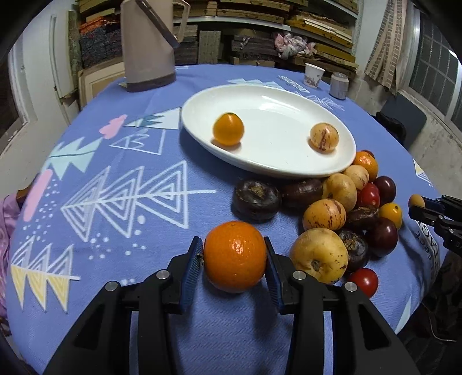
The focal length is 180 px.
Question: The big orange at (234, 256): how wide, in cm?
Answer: The big orange at (234, 256) is roughly 3.7cm across.

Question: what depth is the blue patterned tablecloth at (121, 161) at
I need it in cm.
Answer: The distance between the lens and the blue patterned tablecloth at (121, 161) is 19.7cm.

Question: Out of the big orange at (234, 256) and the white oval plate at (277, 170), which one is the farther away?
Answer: Of the big orange at (234, 256) and the white oval plate at (277, 170), the more distant from the viewpoint is the white oval plate.

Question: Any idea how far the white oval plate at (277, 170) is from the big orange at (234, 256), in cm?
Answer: The direct distance between the white oval plate at (277, 170) and the big orange at (234, 256) works out to 9.0cm.

